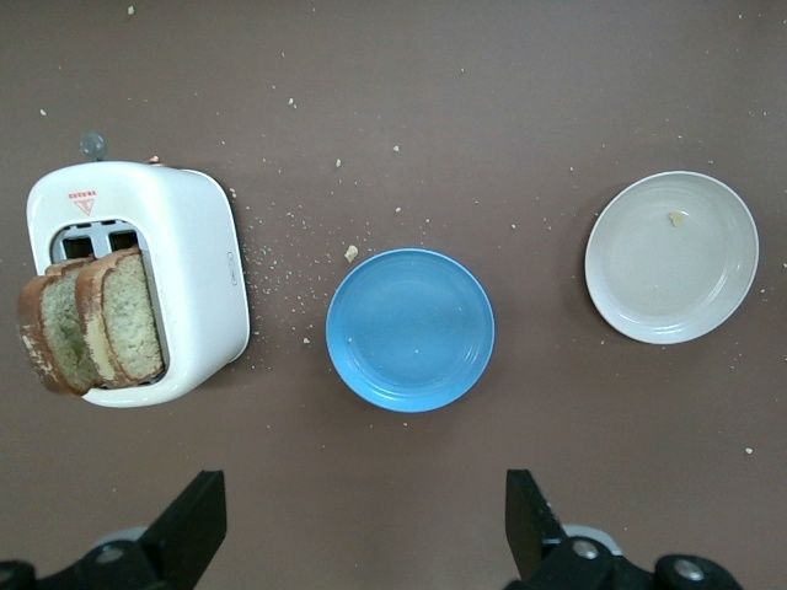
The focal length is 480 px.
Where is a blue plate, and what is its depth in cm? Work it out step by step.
Location: (411, 320)
Opposite edges: (326, 330), (493, 330)
Apparent size = 493 − 326 = 167 px
Physical size ≈ 19.7 cm
Distance from the camera = focal length × physical size ÷ apparent size = 480 × 19.7 ÷ 167 = 56.6 cm
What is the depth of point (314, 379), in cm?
59.6
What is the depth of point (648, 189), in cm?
54.1
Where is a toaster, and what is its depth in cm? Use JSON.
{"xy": [96, 208], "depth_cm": 40.4}
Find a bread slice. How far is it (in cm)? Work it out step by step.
Location: (113, 298)
Opposite edges: (103, 257), (130, 384)
Apparent size = √((130 − 103)² + (384 − 257)²) = 130 px
Physical size ≈ 10.3 cm
Distance from the camera = focal length × physical size ÷ apparent size = 480 × 10.3 ÷ 130 = 38.0 cm
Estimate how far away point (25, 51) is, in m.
0.533
